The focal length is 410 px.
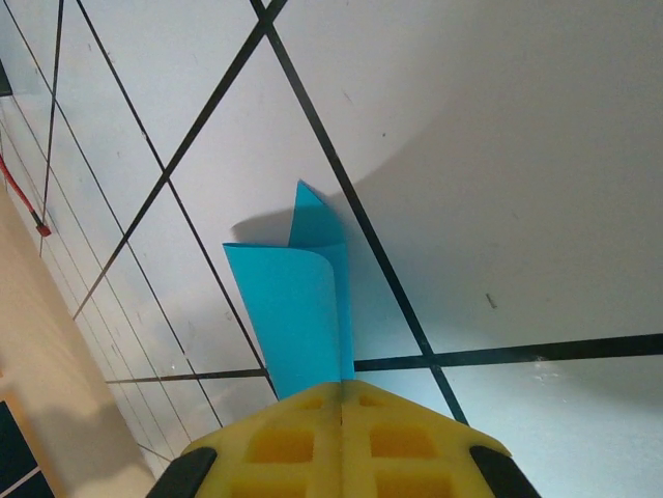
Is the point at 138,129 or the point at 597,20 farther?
the point at 138,129

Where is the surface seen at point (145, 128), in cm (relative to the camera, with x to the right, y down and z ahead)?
(-8.3, -5.6, 18.1)

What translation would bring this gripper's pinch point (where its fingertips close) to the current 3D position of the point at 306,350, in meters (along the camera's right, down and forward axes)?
(-0.011, 0.000, 0.052)

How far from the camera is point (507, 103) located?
7.3 centimetres

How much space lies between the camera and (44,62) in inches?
9.72

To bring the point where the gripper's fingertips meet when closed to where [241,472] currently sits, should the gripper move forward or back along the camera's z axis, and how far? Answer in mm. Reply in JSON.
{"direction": "back", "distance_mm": 35}

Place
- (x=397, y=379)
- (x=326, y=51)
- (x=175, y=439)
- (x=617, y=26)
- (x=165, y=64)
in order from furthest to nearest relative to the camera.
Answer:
(x=175, y=439) → (x=165, y=64) → (x=397, y=379) → (x=326, y=51) → (x=617, y=26)

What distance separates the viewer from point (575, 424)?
87 millimetres

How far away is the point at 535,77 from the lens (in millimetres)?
69

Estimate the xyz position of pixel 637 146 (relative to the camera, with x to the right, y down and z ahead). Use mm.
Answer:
(47, -16, 62)

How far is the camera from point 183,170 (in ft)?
0.558

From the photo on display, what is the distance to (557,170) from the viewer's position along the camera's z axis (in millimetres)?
71

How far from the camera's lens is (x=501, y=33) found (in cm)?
7.0

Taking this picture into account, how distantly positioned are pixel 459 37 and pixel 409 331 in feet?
0.235

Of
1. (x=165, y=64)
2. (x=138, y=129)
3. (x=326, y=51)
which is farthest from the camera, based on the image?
(x=138, y=129)

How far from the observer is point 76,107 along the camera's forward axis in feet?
0.773

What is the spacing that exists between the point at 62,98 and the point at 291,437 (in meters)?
0.266

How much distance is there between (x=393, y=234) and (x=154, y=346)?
267mm

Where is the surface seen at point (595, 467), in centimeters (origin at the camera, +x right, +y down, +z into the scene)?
(5.7, 4.6, 8.8)

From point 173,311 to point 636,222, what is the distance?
237 mm

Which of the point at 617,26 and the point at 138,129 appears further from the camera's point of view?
the point at 138,129

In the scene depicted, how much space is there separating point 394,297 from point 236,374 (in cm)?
13.2

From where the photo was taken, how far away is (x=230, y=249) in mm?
156

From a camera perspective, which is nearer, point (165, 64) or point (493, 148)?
point (493, 148)

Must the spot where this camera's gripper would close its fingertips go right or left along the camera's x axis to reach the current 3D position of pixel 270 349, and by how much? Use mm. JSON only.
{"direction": "left", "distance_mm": 26}

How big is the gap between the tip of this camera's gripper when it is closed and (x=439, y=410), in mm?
37

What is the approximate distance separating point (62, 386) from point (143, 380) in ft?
1.027
